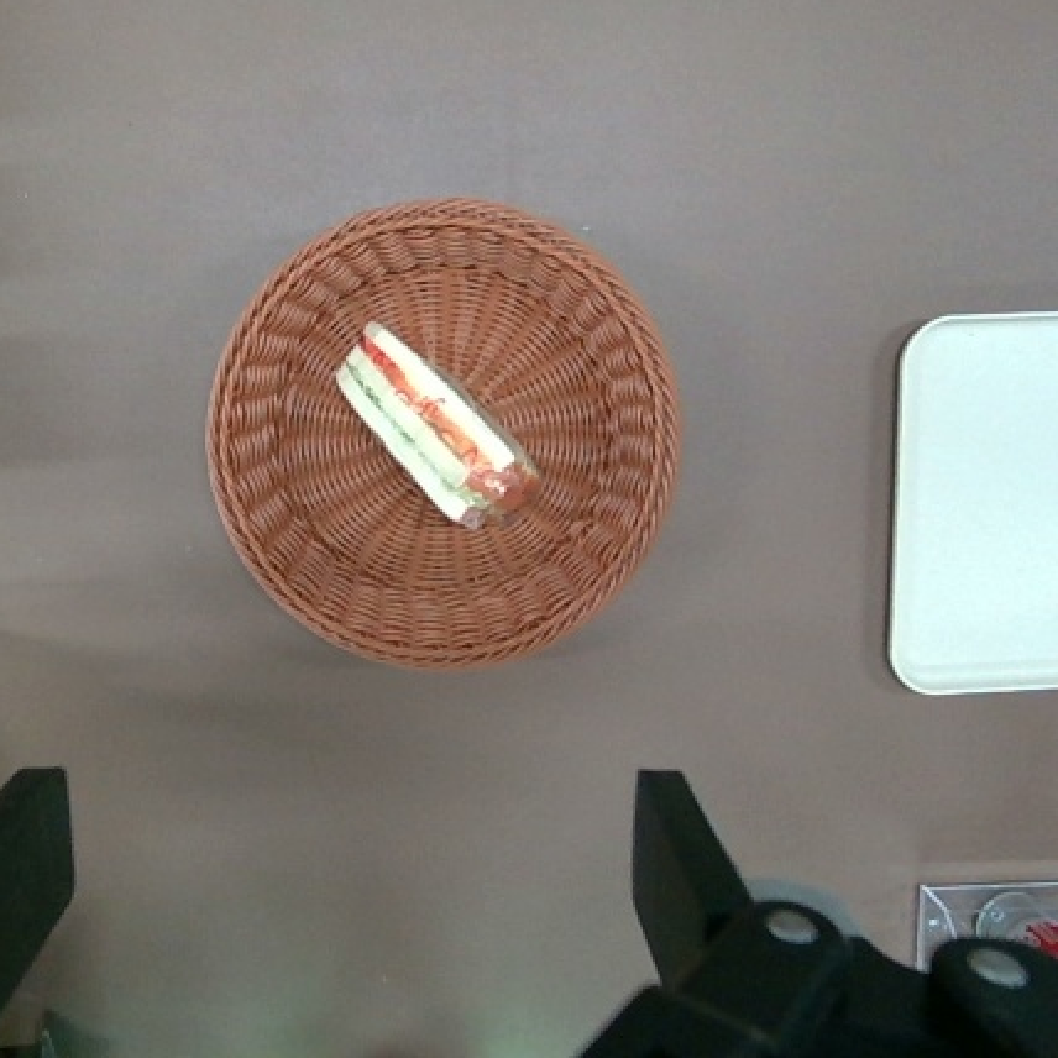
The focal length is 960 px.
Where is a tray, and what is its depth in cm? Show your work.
Pixel: (1054, 527)
Edges: (1053, 315), (1053, 685)
Span in pixels = 685 - 315 = 370 px
Real span ~ 25.2 cm
Depth = focal length * real span / span in pixels = 960 * 25.2 / 370 = 65.4 cm
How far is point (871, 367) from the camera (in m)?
0.620
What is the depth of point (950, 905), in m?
0.687
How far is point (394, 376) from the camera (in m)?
0.560
